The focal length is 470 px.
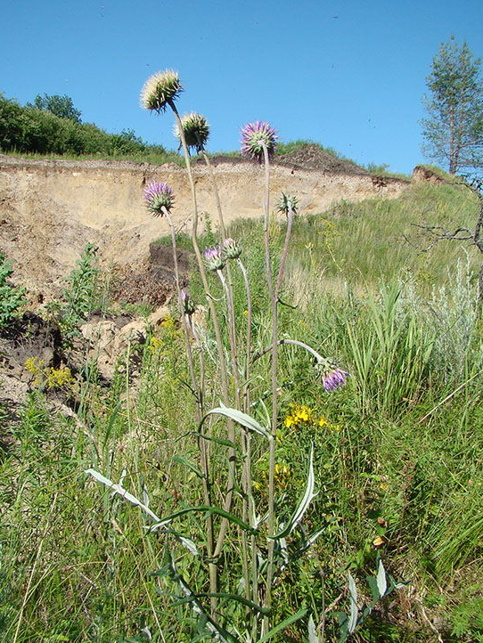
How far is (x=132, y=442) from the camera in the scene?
215 cm

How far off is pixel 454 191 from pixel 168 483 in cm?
1751

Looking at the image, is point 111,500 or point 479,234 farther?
point 479,234

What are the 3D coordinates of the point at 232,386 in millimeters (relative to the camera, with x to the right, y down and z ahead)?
(-65, 439, 3154)

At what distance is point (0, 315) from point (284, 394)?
332 cm

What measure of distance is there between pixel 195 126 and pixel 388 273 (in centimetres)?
653

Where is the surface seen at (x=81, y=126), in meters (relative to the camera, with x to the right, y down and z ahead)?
(-6.81, -8.29, 20.20)

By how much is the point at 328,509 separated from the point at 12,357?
363cm

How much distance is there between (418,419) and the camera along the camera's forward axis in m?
2.87

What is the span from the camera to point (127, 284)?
35.4 feet

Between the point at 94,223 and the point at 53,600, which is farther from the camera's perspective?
the point at 94,223

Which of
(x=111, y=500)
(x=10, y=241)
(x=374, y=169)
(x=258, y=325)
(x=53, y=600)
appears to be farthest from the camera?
(x=374, y=169)

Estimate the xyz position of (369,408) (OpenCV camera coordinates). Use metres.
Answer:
(0.78, 0.54, 2.94)

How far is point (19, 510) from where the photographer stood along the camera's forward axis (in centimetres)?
178

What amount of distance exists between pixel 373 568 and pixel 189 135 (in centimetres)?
182

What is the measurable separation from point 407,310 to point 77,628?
10.2ft

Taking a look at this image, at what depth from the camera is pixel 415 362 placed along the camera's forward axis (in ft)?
10.8

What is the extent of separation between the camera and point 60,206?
16.0m

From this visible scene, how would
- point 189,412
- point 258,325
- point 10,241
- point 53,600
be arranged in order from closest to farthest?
point 53,600 → point 189,412 → point 258,325 → point 10,241

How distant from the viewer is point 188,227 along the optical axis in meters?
15.3

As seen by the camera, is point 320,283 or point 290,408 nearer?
point 290,408

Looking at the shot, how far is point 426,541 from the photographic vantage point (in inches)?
81.0

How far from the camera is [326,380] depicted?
132 cm
